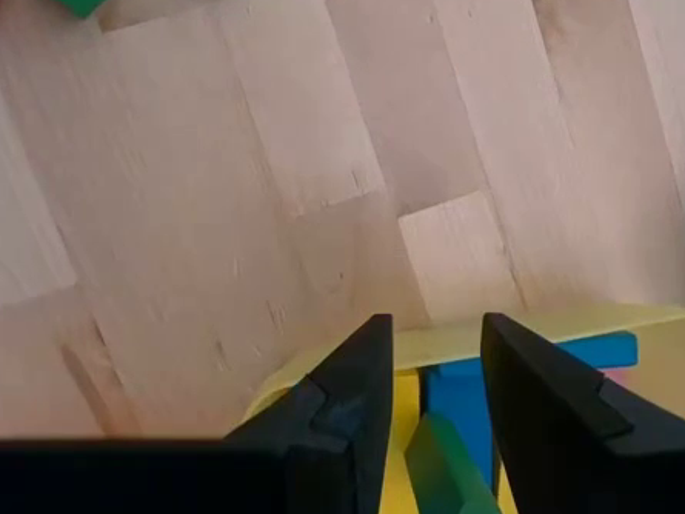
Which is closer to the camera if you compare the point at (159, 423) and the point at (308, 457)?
The point at (308, 457) sits closer.
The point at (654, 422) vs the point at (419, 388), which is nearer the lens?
the point at (654, 422)
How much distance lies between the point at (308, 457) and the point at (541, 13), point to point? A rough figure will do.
approx 245 mm
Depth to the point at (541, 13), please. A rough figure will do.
Around 225 mm.
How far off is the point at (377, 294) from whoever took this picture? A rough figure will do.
235 mm or so.
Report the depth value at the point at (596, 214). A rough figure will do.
235 mm or so.
